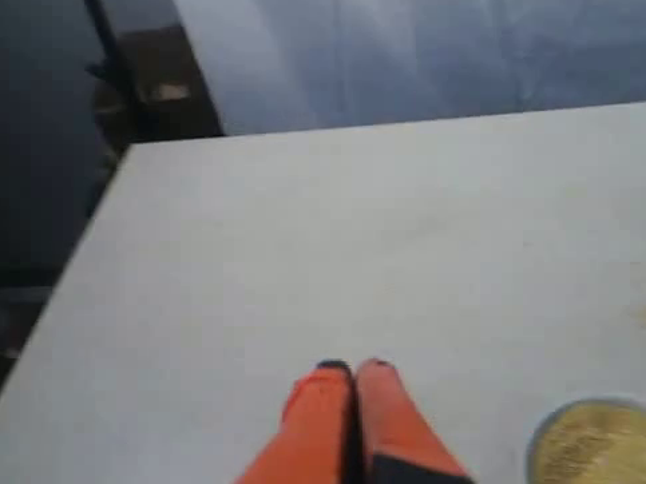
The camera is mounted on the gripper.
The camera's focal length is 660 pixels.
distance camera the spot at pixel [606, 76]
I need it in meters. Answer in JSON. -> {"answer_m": 0.896}
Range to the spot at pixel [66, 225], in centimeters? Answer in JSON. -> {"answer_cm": 140.9}
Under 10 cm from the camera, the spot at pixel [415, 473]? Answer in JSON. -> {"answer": true}
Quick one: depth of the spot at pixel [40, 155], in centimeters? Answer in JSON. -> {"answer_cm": 127.8}
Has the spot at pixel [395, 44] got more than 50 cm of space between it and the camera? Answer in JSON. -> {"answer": true}
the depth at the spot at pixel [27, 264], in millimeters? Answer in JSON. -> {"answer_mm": 1512}
